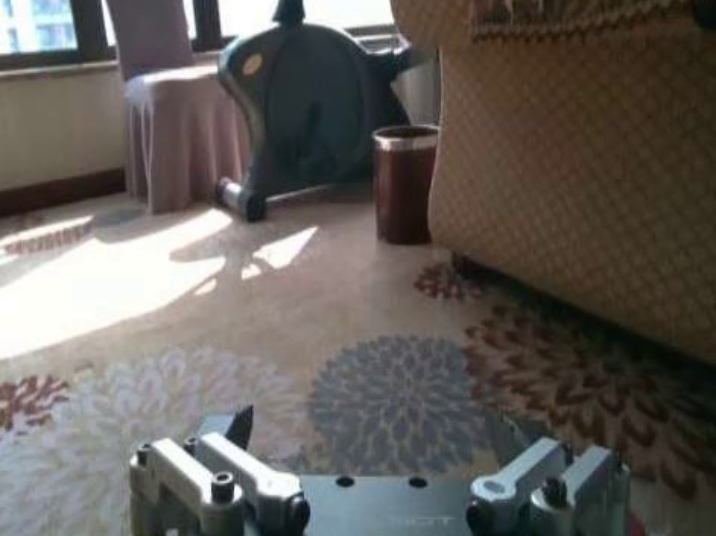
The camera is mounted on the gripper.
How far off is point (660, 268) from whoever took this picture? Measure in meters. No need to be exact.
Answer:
Roughly 0.87m.
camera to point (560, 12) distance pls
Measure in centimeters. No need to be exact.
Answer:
Approximately 80cm.
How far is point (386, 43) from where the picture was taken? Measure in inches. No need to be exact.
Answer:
That's 122in.
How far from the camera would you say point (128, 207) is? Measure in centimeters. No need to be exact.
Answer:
About 221cm.
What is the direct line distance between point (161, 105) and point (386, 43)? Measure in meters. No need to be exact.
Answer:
It comes to 1.56m.
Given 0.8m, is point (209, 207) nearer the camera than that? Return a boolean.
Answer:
false
